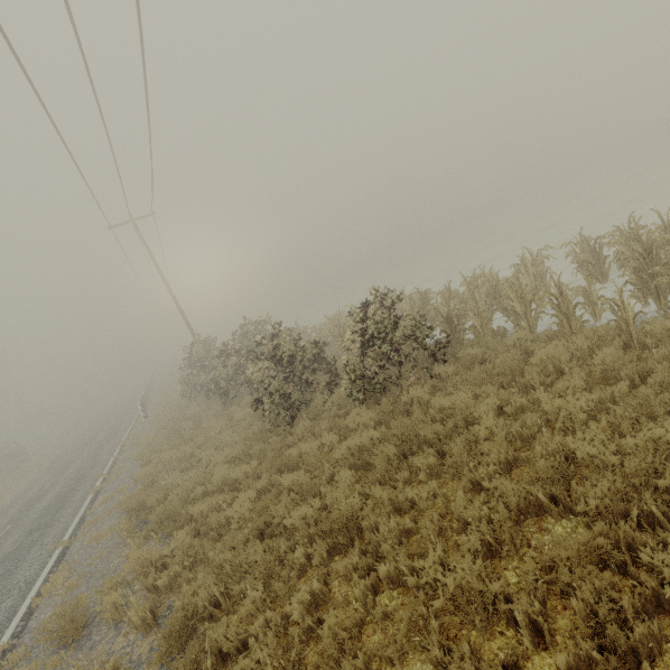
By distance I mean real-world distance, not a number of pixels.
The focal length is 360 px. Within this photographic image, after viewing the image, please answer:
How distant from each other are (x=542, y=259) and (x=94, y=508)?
671 inches

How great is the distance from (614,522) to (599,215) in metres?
22.2

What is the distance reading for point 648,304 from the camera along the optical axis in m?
7.98

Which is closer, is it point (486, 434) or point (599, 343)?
point (486, 434)

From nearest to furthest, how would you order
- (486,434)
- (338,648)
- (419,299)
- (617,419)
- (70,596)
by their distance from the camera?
(338,648), (617,419), (486,434), (70,596), (419,299)

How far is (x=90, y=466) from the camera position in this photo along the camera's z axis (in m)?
18.9

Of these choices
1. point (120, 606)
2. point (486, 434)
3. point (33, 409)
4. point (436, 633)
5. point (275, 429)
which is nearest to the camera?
point (436, 633)

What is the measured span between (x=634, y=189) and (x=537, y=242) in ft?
26.3

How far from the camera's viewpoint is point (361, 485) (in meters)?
6.47

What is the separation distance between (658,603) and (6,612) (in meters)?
12.0

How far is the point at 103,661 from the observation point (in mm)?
5490

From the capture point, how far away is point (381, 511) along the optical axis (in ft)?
18.1

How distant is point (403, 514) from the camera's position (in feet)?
18.4

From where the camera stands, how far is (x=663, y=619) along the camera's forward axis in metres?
2.99

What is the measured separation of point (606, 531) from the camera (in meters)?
3.55

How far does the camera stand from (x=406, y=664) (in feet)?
11.9

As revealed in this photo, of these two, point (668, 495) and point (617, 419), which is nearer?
point (668, 495)

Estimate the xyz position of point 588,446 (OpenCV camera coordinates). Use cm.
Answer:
(312, 137, 432)

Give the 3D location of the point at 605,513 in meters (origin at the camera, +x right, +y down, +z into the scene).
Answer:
(2.88, 1.90, 3.73)

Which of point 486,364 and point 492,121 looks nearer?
point 486,364

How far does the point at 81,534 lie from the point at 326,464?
8.39 metres

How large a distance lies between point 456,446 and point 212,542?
16.0 ft
